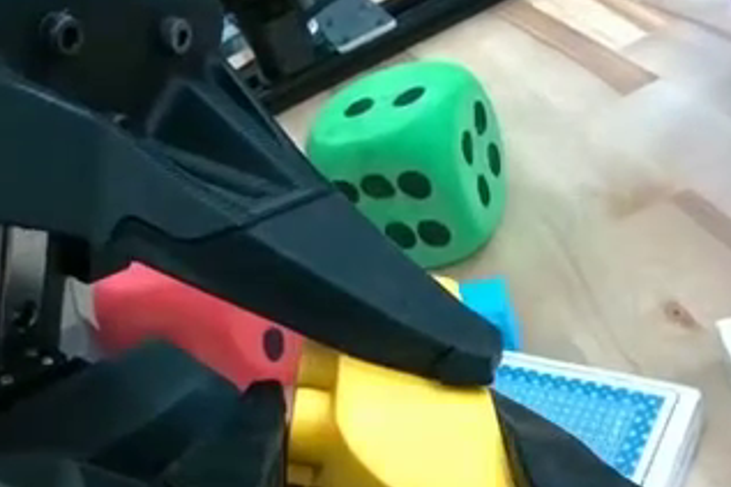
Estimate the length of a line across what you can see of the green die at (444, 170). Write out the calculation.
True size ≈ 10.1 cm
Endpoints: (355, 81), (498, 224)
Size in the image = √((498 - 355)² + (224 - 81)²) = 202 px
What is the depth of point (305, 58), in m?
0.572
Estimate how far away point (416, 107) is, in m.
0.342
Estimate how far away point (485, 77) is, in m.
0.506
